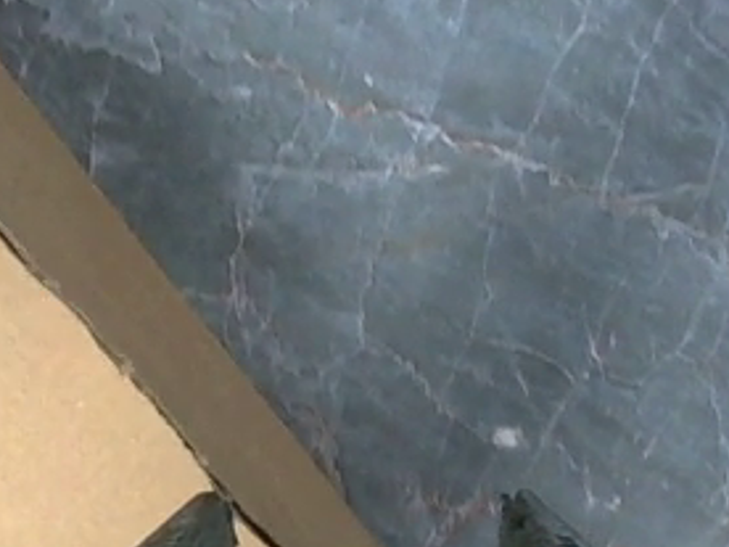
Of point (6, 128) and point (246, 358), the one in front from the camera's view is point (6, 128).
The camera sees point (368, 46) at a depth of 0.18 meters.
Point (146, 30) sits 0.18 meters from the camera.
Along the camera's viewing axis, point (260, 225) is 0.19 meters out.
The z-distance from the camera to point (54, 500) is 0.20 meters.
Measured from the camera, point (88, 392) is 0.19 meters away.
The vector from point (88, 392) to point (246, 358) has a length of 0.03 meters.
